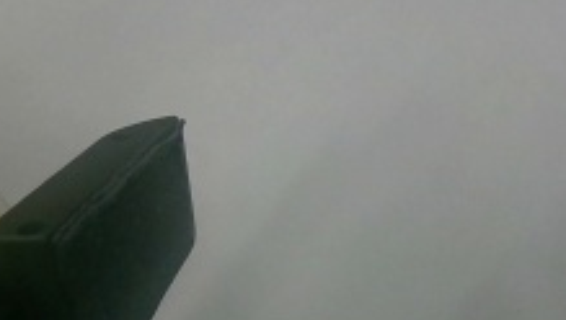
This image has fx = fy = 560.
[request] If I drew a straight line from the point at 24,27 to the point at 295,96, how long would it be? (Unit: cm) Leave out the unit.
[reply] 15.1
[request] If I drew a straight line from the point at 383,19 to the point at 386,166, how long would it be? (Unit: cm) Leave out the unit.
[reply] 7.3
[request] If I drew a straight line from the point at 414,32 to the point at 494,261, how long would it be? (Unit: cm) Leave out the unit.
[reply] 10.2
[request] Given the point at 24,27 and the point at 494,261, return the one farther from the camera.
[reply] point at 24,27
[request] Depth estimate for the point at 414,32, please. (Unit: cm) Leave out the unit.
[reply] 21.4
